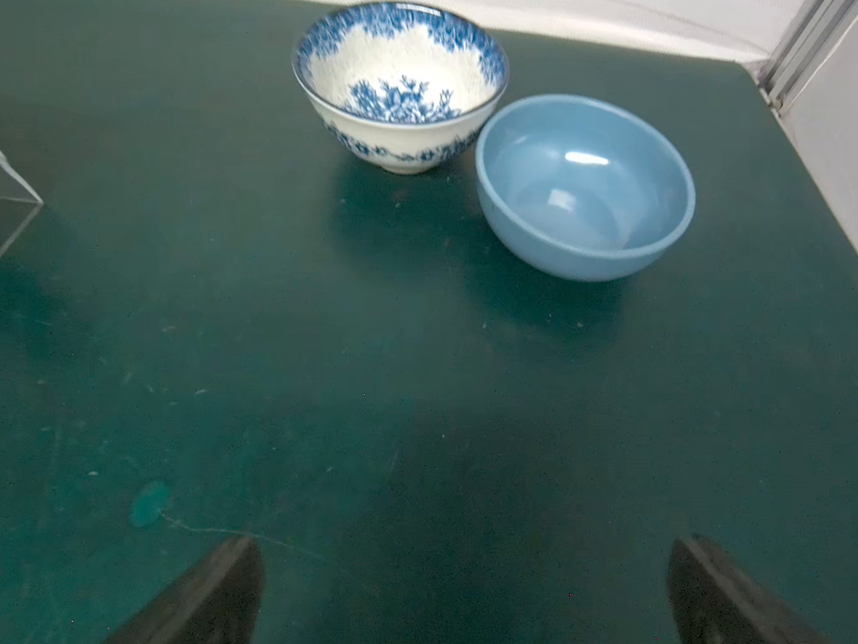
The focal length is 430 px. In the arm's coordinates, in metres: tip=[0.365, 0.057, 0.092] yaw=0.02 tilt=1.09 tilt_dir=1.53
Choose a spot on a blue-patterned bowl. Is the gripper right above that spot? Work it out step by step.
Blue-patterned bowl: pixel (400, 68)
Going straight down, the gripper lands at: (433, 597)
Offset right in the image ≈ -0.037 m
Offset up in the image ≈ 0.277 m
Image right, in the arm's axes = (cos(yaw), sin(yaw)) = (cos(0.02), sin(0.02)) = (1.000, 0.020)
Image up, in the arm's axes = (-sin(yaw), cos(yaw)) = (-0.020, 1.000)
Move = offset right · image right + offset up · image up = -0.037 · (1.000, 0.020) + 0.277 · (-0.020, 1.000) = (-0.043, 0.276) m
New position = tip + move = (0.365, 0.057) + (-0.043, 0.276) = (0.322, 0.333) m
Length of the move = √((-0.043)² + 0.276²) = 0.279 m
Lined up (within 0.02 m)? 0.279 ≥ 0.02, so no
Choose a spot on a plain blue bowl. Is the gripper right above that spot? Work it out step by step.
Plain blue bowl: pixel (586, 185)
Going straight down, the gripper lands at: (433, 597)
Offset right in the image ≈ 0.088 m
Offset up in the image ≈ 0.212 m
Image right, in the arm's axes = (cos(yaw), sin(yaw)) = (cos(0.02), sin(0.02)) = (1.000, 0.020)
Image up, in the arm's axes = (-sin(yaw), cos(yaw)) = (-0.020, 1.000)
Move = offset right · image right + offset up · image up = 0.088 · (1.000, 0.020) + 0.212 · (-0.020, 1.000) = (0.084, 0.214) m
New position = tip + move = (0.365, 0.057) + (0.084, 0.214) = (0.449, 0.271) m
Length of the move = √(0.084² + 0.214²) = 0.230 m
Lined up (within 0.02 m)? 0.230 ≥ 0.02, so no
